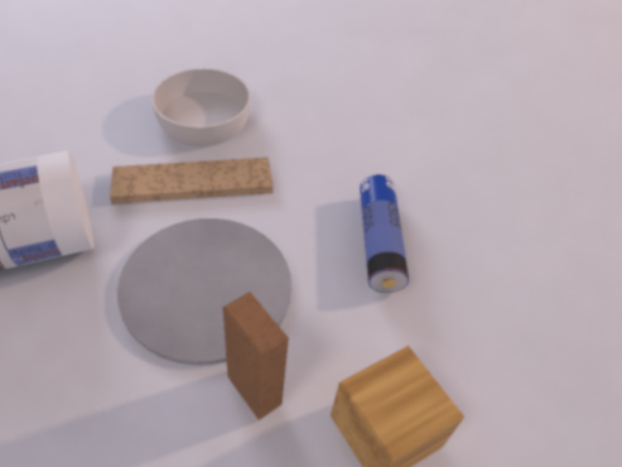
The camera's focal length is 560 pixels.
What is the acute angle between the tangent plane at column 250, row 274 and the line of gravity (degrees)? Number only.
90

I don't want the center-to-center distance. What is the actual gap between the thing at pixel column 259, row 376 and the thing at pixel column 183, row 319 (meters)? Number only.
0.005

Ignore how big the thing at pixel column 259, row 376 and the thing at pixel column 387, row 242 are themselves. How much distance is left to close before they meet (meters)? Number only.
0.073

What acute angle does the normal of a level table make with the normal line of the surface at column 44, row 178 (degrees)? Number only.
14

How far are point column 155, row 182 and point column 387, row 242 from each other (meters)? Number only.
0.143

